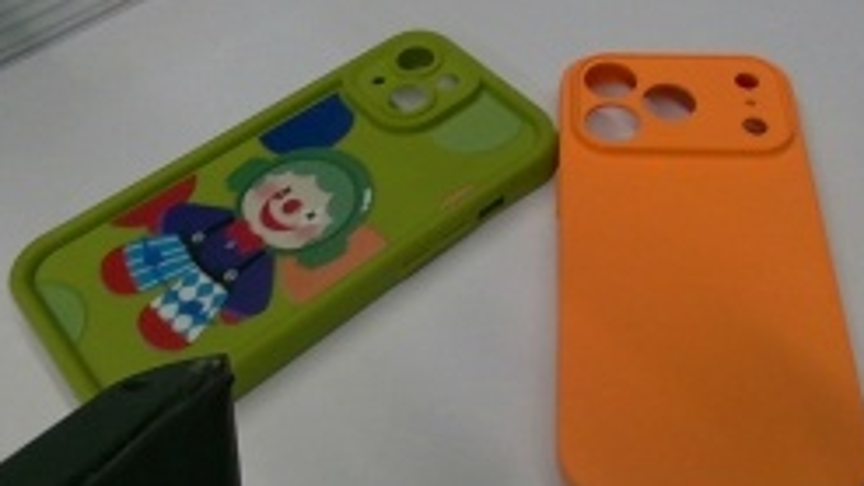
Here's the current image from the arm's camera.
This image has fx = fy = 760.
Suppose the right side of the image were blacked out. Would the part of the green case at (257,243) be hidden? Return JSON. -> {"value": "no"}
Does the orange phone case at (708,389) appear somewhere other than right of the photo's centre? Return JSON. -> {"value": "no"}
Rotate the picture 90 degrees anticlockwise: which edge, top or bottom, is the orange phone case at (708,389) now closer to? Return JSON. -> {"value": "top"}
